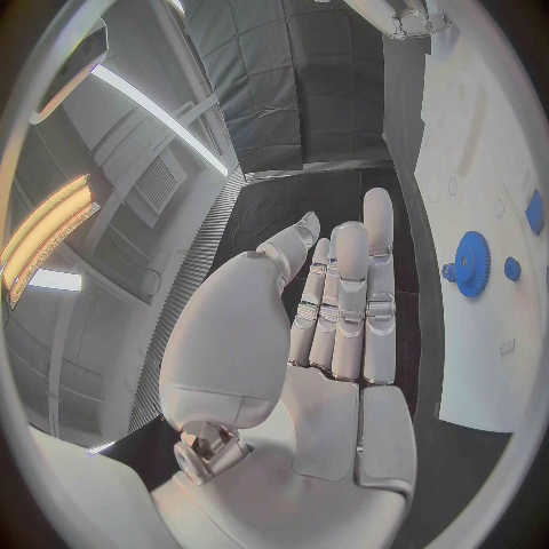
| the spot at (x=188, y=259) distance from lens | 1311 millimeters |
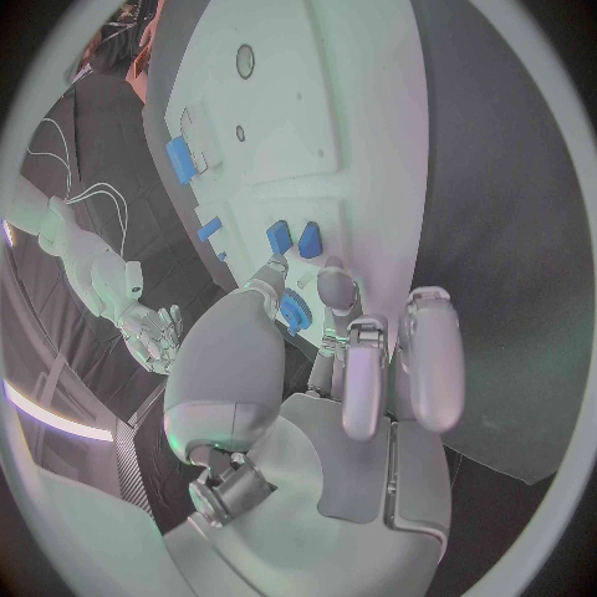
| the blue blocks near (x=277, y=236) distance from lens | 148 millimeters |
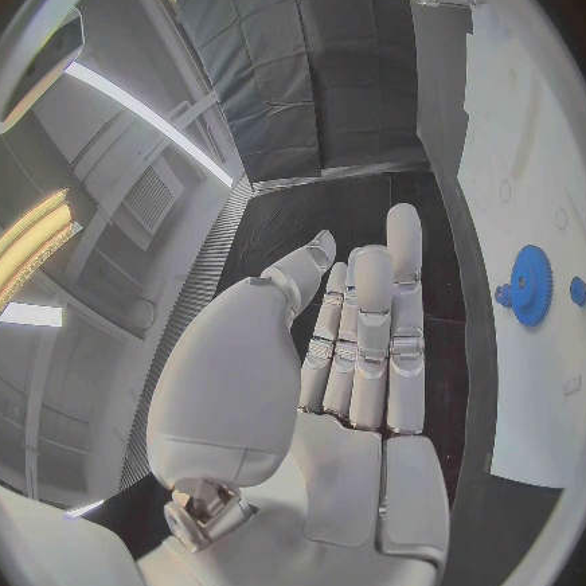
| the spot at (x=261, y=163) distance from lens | 1294 millimeters |
